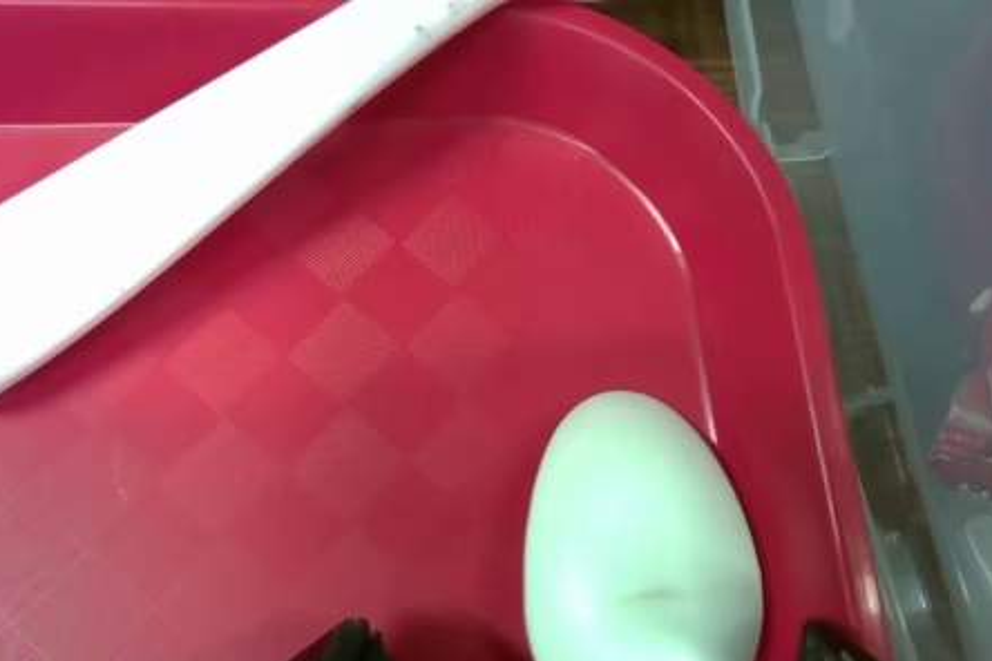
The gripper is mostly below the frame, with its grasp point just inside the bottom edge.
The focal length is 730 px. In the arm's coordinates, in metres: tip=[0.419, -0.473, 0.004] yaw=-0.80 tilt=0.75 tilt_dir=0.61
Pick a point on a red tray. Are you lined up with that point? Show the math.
Red tray: pixel (246, 479)
Going straight down, the gripper lands at: (586, 659)
Offset right in the picture ≈ -0.048 m
Offset up in the picture ≈ 0.024 m
Picture right, in the arm's axes = (cos(yaw), sin(yaw)) = (cos(-0.80), sin(-0.80)) = (0.697, -0.717)
Picture up, in the arm's axes = (-sin(yaw), cos(yaw)) = (0.717, 0.697)
Move = offset right × picture right + offset up × picture up = -0.048 × (0.697, -0.717) + 0.024 × (0.717, 0.697) = (-0.016, 0.051) m
New position = tip + move = (0.419, -0.473) + (-0.016, 0.051) = (0.403, -0.422) m
Distance to move = √((-0.016)² + 0.051²) = 0.053 m
Lined up (within 0.02 m)? 0.053 ≥ 0.02, so no
